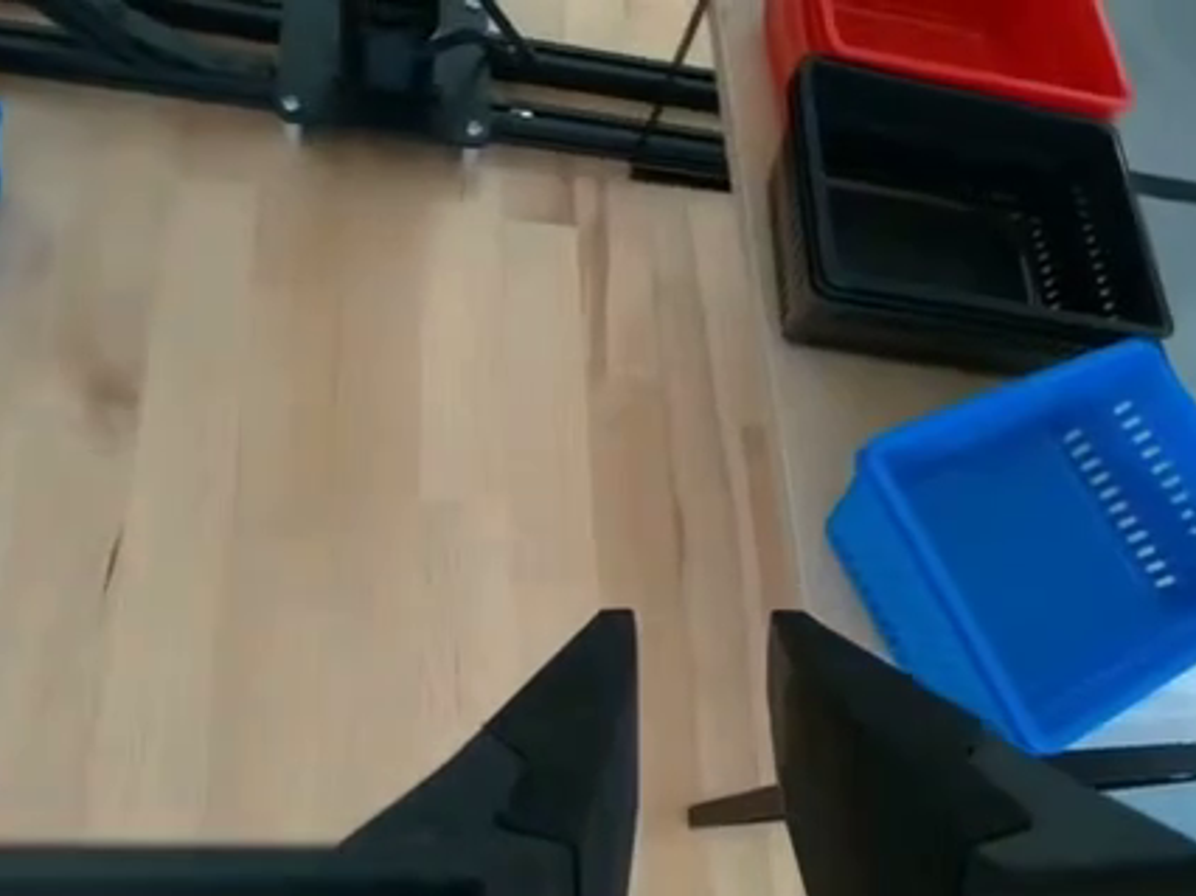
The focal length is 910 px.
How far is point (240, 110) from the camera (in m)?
0.549
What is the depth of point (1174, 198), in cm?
206.5
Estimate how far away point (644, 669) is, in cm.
48.5
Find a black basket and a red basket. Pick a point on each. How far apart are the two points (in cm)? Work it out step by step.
Black basket: pixel (964, 254), depth ~ 44.6 cm
Red basket: pixel (1026, 51), depth ~ 48.2 cm
Gap across the image ~ 12.8 cm
Depth gap = 48.2 - 44.6 = 3.6 cm
Distance = sqrt(gap across the image**2 + depth gap**2) = sqrt(12.8**2 + 3.6**2) = 13.3 cm
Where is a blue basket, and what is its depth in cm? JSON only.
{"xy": [1068, 551], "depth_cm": 38.8}
